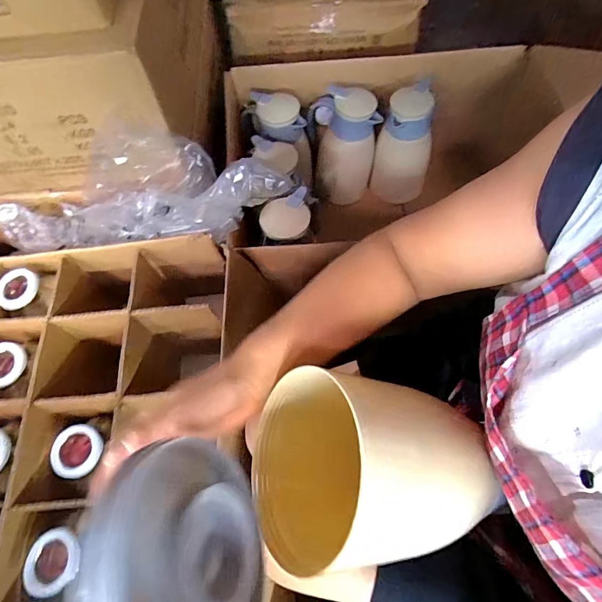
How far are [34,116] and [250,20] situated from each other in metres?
0.62

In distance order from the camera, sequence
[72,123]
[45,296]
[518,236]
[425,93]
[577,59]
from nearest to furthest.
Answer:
[518,236], [72,123], [45,296], [425,93], [577,59]

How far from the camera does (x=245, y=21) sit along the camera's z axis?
3.044ft

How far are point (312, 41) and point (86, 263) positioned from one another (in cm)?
75.5

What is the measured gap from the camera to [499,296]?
365 millimetres

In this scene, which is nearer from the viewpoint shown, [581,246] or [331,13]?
[581,246]

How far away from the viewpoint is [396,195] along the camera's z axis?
1015 millimetres

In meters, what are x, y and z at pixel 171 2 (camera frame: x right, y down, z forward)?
(-0.218, -0.502, 0.671)

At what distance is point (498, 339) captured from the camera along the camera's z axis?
318 millimetres

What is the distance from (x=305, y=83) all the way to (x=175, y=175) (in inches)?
16.76

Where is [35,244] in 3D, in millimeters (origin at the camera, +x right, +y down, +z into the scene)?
(-424, -91, 637)

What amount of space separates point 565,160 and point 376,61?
741 mm

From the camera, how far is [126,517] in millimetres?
218

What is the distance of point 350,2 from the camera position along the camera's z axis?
35.53 inches

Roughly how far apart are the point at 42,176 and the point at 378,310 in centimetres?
56.8

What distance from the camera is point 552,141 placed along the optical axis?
0.886ft

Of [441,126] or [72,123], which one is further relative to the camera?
[441,126]

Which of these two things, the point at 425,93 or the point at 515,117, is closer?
the point at 425,93

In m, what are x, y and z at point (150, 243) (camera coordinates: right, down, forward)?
(-0.213, -0.081, 0.566)

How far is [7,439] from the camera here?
490mm

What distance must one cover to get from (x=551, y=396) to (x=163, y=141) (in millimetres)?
558

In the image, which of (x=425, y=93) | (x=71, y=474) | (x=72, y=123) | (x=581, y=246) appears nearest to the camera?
(x=581, y=246)

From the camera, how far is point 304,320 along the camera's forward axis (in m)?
0.36
